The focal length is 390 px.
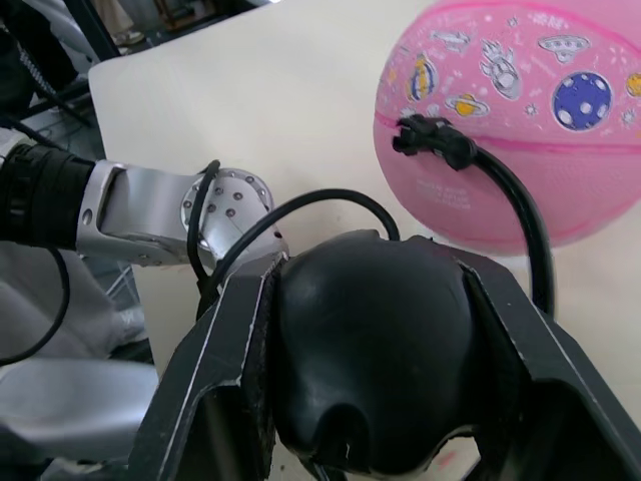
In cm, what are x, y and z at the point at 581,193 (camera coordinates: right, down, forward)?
(13.2, -2.2, 19.7)

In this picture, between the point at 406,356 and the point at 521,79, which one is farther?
the point at 521,79

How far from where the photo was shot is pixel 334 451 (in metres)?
0.06

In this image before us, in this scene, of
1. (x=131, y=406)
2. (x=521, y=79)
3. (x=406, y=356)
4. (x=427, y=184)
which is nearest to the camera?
(x=406, y=356)

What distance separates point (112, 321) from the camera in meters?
1.07

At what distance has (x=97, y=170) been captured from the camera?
23.6cm

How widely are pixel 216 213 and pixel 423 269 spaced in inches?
7.45

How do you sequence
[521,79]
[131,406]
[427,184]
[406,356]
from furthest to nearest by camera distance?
[131,406] > [427,184] > [521,79] > [406,356]

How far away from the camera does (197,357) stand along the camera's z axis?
61 millimetres

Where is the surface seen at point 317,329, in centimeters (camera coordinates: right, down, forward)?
(-0.1, 1.5, 6.6)

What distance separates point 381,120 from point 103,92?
0.56 m

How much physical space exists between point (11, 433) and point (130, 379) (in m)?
0.11

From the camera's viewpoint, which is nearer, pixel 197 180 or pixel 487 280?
pixel 487 280

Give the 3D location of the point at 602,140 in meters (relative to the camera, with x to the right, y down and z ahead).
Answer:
(0.131, -0.045, 0.181)

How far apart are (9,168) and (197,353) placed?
232mm

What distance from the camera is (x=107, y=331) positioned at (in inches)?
41.07

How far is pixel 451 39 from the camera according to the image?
20.1cm

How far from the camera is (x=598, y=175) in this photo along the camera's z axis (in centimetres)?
19.1

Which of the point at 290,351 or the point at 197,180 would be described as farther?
the point at 197,180

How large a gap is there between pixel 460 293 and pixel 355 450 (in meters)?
0.03

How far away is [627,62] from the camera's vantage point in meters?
0.18

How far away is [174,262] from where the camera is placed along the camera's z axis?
268 mm
